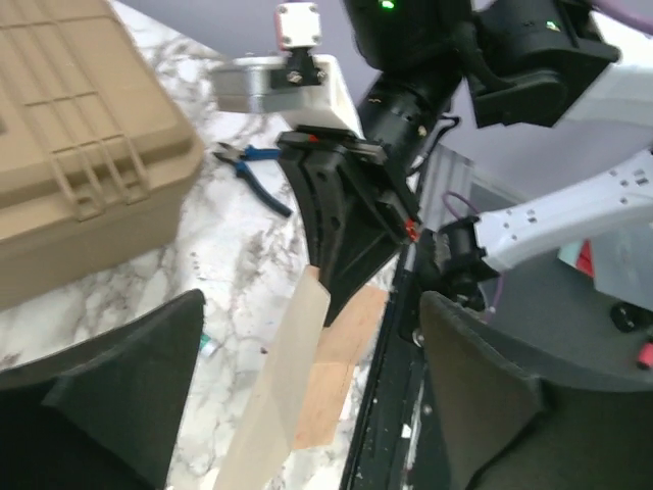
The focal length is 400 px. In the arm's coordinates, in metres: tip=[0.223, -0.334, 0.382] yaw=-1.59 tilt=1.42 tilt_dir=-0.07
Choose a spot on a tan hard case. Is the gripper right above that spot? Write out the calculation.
Tan hard case: at (100, 153)
Going straight down, the gripper lands at: (222, 423)
Gap right in the image ≈ -0.135 m
Gap up in the image ≈ 0.160 m
Image right, in the arm's axes = (cos(yaw), sin(yaw)) = (cos(-1.59), sin(-1.59)) = (-0.019, -1.000)
Image up, in the arm's axes = (-sin(yaw), cos(yaw)) = (1.000, -0.019)
Move = gap right × image right + gap up × image up = -0.135 × (-0.019, -1.000) + 0.160 × (1.000, -0.019) = (0.163, 0.132) m
Target = tip + move = (0.223, -0.334) + (0.163, 0.132) = (0.386, -0.202) m
Distance to move = √(0.163² + 0.132²) = 0.210 m
Lined up (within 0.02 m)? 0.210 ≥ 0.02, so no
